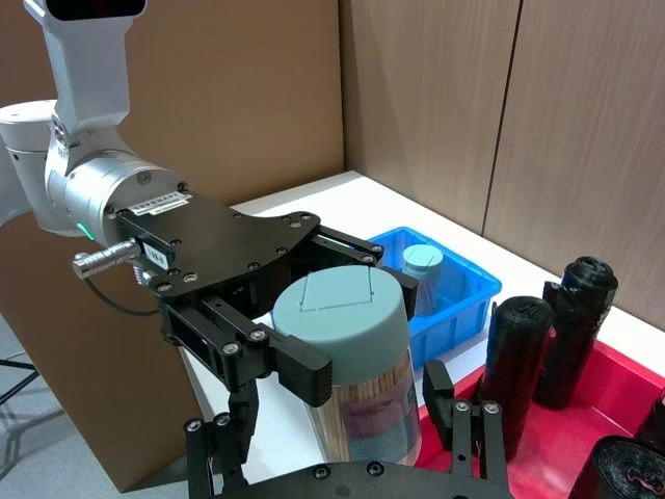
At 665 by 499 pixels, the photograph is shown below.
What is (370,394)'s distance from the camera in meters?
0.14

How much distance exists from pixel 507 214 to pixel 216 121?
0.53 metres

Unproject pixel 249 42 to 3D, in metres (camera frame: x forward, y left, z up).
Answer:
(0.722, 0.144, 0.370)

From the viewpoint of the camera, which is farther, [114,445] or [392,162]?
[114,445]

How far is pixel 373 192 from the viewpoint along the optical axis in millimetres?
856

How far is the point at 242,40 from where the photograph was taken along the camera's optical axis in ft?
2.34

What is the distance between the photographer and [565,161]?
20.86 inches

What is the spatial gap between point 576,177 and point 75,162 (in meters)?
0.55

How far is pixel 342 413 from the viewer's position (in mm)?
148

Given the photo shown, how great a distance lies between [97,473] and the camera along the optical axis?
1.06 m

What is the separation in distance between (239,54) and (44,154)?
1.777 feet

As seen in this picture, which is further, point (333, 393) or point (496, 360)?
point (496, 360)

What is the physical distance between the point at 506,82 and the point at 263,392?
1.690 ft

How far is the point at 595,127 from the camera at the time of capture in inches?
19.10

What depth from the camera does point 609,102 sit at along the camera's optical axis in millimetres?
465

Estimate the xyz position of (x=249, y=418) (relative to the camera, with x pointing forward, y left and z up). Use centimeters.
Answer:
(14.5, 2.9, -6.0)

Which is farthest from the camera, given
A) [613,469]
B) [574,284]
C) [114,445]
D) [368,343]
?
[114,445]

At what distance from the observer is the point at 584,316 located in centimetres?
34.5

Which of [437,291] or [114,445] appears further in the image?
[114,445]

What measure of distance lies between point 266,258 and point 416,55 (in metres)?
0.63

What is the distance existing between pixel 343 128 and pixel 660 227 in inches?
24.86

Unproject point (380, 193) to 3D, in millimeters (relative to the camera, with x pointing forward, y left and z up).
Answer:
(850, -104, 117)

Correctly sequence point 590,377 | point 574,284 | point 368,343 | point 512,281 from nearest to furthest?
point 368,343, point 574,284, point 590,377, point 512,281
